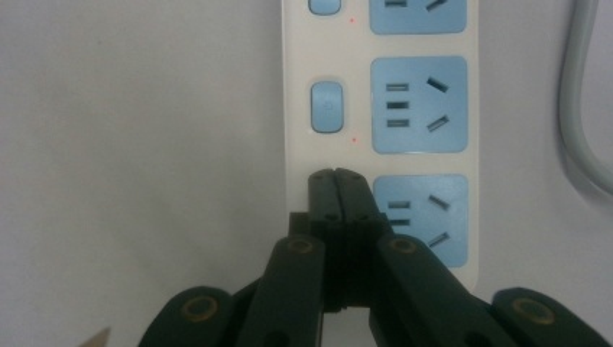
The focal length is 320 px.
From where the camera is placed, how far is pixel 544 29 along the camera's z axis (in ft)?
0.456

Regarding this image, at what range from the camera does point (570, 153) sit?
0.452ft

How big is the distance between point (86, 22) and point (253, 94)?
0.082 meters

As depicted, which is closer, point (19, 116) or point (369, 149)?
point (369, 149)

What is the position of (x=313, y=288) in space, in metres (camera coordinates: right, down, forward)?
(0.001, 0.021, 0.058)

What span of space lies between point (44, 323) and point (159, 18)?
151 mm

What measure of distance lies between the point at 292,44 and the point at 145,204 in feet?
0.318

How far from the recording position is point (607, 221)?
143mm

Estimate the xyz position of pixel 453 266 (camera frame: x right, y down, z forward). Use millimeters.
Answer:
(54, 34, 114)

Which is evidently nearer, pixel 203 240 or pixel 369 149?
pixel 369 149

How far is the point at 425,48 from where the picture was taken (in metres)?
0.111

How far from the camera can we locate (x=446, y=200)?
113mm

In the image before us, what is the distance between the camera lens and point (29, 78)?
5.58 inches

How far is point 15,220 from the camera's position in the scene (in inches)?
5.68

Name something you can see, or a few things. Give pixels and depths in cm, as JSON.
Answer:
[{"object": "visible switch", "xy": [326, 106], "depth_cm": 11.3}, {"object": "power strip", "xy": [304, 155], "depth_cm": 11.4}]

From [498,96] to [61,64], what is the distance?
198 mm

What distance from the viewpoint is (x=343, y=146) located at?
113mm
